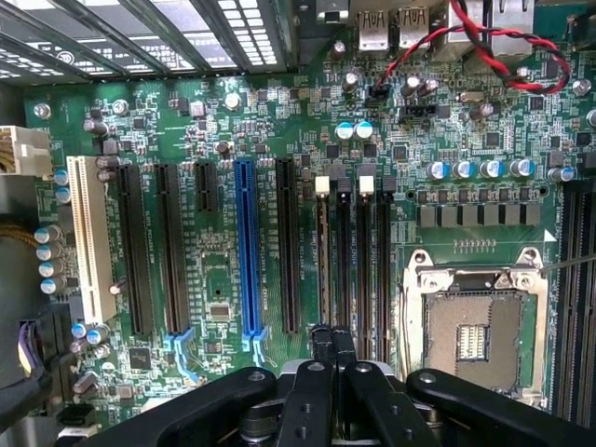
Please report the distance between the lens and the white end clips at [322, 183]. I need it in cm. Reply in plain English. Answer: Seen from the camera, the white end clips at [322, 183] lies at a depth of 17 cm.
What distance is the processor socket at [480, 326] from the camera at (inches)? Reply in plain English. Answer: Measured from the camera, the processor socket at [480, 326] is 8 in away.
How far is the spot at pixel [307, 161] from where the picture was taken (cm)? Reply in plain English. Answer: The spot at pixel [307, 161] is at a depth of 19 cm.
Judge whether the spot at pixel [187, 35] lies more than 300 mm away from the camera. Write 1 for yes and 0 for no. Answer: 0
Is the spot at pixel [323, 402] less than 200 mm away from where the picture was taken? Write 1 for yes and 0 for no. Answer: 1
